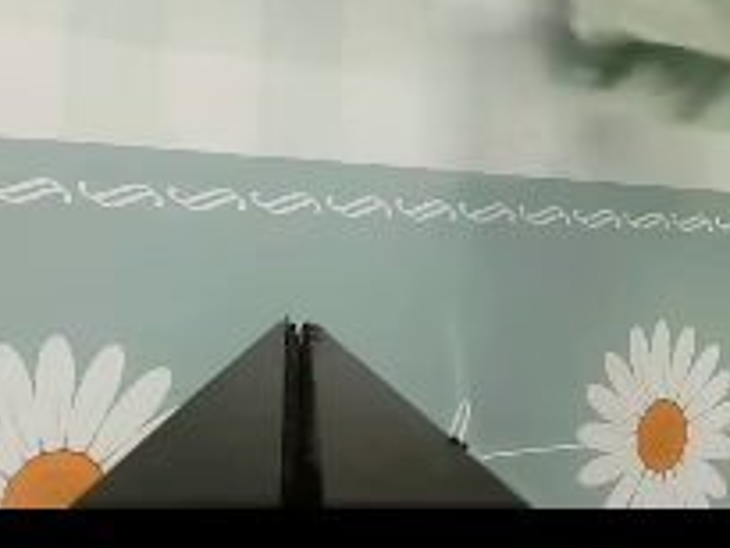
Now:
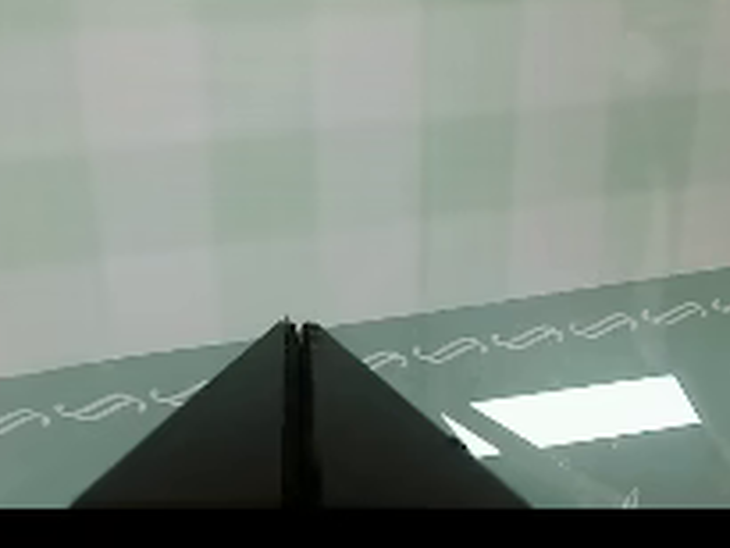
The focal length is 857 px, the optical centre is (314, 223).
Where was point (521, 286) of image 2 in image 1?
[350, 144]
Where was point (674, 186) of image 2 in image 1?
[478, 80]
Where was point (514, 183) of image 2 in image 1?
[342, 40]
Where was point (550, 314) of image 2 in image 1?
[376, 180]
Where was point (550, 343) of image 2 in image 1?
[377, 211]
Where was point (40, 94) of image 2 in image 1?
out of view
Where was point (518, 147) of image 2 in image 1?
[345, 7]
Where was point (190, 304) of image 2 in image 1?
[24, 83]
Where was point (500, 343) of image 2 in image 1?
[330, 200]
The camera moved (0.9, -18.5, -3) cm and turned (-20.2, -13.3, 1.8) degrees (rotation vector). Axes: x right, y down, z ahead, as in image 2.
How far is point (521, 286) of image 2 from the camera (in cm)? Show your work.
Same point in image 1: (350, 144)
Lens distortion: small
With the camera's turn undone = (350, 144) rotated by (20.2, 13.3, -1.8) degrees = (564, -202)
Shift in y = -202 - 286 = -488 px
Pixels from centre = -202 - 223 = -425 px
Depth = (focal length * move down - pixels from centre * move ahead) / shift = (857 * (-18.5) - (-425) * (-3)) / (-488) = (-15854.5 - 1275) / (-488) = -17129.5 / (-488) = 35.1 cm
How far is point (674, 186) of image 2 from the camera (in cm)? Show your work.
Same point in image 1: (478, 80)
Lens distortion: small
With the camera's turn undone = (478, 80) rotated by (20.2, 13.3, -1.8) degrees = (730, -305)
Shift in y = -305 - 186 = -491 px
Pixels from centre = -305 - 223 = -528 px
Depth = (focal length * move down - pixels from centre * move ahead) / shift = (857 * (-18.5) - (-528) * (-3)) / (-491) = (-15854.5 - 1584) / (-491) = -17438.5 / (-491) = 35.5 cm
